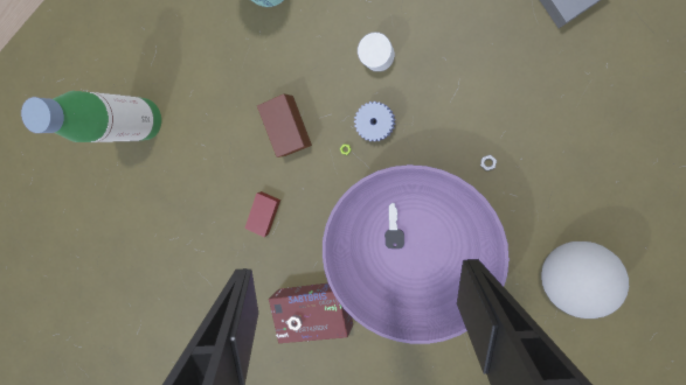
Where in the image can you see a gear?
[368,120]

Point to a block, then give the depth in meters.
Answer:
[284,125], 0.417 meters

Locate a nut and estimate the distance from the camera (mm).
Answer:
(490, 167), 398 mm

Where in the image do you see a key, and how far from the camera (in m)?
[394, 231], 0.425 m

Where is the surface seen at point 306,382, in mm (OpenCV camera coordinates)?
(-42, 220, 485)

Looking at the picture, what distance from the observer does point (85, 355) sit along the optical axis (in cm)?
55.5

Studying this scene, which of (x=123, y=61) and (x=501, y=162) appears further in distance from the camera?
(x=123, y=61)

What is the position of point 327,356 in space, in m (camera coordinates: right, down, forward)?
(-0.017, 0.186, 0.474)

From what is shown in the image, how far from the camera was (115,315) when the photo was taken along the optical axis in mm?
534

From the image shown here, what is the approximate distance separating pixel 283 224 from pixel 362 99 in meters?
0.161

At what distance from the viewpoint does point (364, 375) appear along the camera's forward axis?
46.7cm

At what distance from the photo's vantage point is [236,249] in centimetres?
48.1

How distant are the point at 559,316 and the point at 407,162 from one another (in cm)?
21.2

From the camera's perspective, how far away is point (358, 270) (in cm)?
43.2

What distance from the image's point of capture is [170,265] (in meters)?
0.504

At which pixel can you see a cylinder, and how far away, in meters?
(375, 51), 0.385 meters

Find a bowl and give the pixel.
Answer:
(427, 259)

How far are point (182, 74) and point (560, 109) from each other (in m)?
0.392

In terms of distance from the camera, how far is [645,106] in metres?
0.367

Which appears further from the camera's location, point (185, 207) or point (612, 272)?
point (185, 207)

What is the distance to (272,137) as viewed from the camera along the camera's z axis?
422mm

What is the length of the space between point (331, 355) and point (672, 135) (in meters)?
0.398
